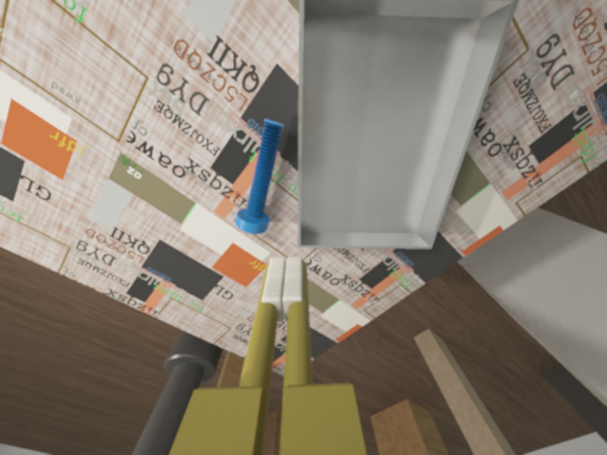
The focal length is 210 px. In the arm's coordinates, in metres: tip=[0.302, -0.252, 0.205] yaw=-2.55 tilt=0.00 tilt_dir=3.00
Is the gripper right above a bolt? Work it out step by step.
Bolt: pixel (261, 182)
Where the gripper would land: (293, 186)
Offset right in the picture ≈ -0.032 m
Offset up in the picture ≈ 0.014 m
Picture right, in the arm's axes = (cos(yaw), sin(yaw)) = (cos(-2.55), sin(-2.55)) = (-0.830, -0.558)
Picture up, in the arm's axes = (-sin(yaw), cos(yaw)) = (0.558, -0.830)
Move = offset right × picture right + offset up × picture up = -0.032 × (-0.830, -0.558) + 0.014 × (0.558, -0.830) = (0.034, 0.006) m
New position = tip + move = (0.302, -0.252) + (0.034, 0.006) = (0.336, -0.246) m
Distance to move = √(0.034² + 0.006²) = 0.035 m
Lined up (within 0.02 m)? 0.035 ≥ 0.02, so no
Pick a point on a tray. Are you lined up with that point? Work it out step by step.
Tray: pixel (388, 114)
Where the gripper would land: (293, 186)
Offset right in the picture ≈ 0.100 m
Offset up in the picture ≈ 0.073 m
Picture right, in the arm's axes = (cos(yaw), sin(yaw)) = (cos(-2.55), sin(-2.55)) = (-0.830, -0.558)
Picture up, in the arm's axes = (-sin(yaw), cos(yaw)) = (0.558, -0.830)
Move = offset right × picture right + offset up × picture up = 0.100 × (-0.830, -0.558) + 0.073 × (0.558, -0.830) = (-0.042, -0.116) m
New position = tip + move = (0.302, -0.252) + (-0.042, -0.116) = (0.260, -0.368) m
Distance to move = √((-0.042)² + (-0.116)²) = 0.123 m
Lined up (within 0.02 m)? 0.123 ≥ 0.02, so no
